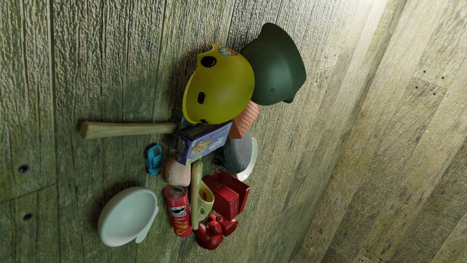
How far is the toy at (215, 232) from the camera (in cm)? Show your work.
Opposite edges: (203, 248), (234, 218)
Real span across the line of sight ~ 18.0 cm
Span in pixels = sqrt((234 - 203)**2 + (248 - 218)**2) = 43 px
Focal length ~ 330 px
Depth = focal length * real span / span in pixels = 330 * 18.0 / 43 = 138.1 cm
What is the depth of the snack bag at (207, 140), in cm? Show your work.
Opposite edges: (175, 153), (231, 122)
Real span across the line of sight ~ 18.3 cm
Span in pixels = sqrt((231 - 175)**2 + (153 - 122)**2) = 64 px
Depth = focal length * real span / span in pixels = 330 * 18.3 / 64 = 94.4 cm
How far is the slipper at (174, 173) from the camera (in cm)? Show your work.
Opposite edges: (160, 172), (190, 172)
Real span across the line of sight ~ 8.9 cm
Span in pixels = 190 - 160 = 30 px
Depth = focal length * real span / span in pixels = 330 * 8.9 / 30 = 97.9 cm
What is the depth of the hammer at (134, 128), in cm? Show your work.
Opposite edges: (84, 139), (189, 122)
Real span across the line of sight ~ 26.3 cm
Span in pixels = sqrt((189 - 84)**2 + (139 - 122)**2) = 106 px
Depth = focal length * real span / span in pixels = 330 * 26.3 / 106 = 81.9 cm
